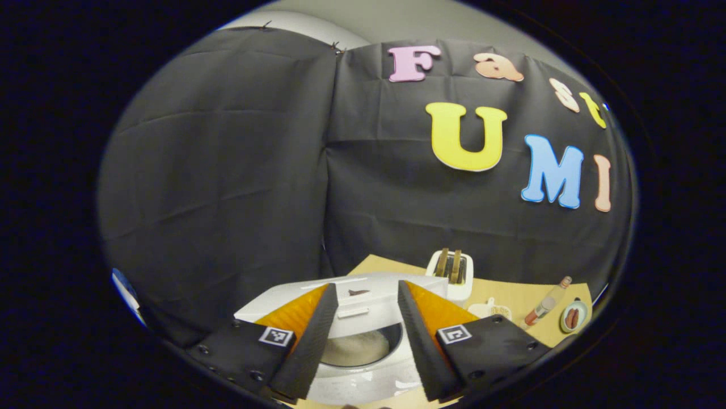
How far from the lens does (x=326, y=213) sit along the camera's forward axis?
1008 millimetres

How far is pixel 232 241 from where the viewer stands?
0.63 meters

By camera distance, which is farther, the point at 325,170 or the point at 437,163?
the point at 325,170

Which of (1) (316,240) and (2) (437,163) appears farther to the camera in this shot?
(1) (316,240)

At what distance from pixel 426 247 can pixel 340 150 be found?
2.251 ft

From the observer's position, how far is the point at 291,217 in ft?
2.74

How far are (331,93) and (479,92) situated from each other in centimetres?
76.1

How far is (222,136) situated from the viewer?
503 mm

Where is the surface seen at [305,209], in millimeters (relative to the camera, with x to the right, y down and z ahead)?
(-300, 11, 888)

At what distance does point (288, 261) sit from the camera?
85.9 cm

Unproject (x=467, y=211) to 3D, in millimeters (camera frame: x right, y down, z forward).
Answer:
(432, 20, 674)

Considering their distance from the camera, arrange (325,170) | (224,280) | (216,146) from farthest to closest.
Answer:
1. (325,170)
2. (224,280)
3. (216,146)

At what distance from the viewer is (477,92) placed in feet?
1.67

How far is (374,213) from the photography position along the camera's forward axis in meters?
0.87

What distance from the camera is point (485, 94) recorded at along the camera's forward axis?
0.49m

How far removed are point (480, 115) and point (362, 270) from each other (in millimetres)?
901

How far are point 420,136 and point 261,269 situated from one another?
102.0cm

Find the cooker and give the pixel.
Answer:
[363,341]
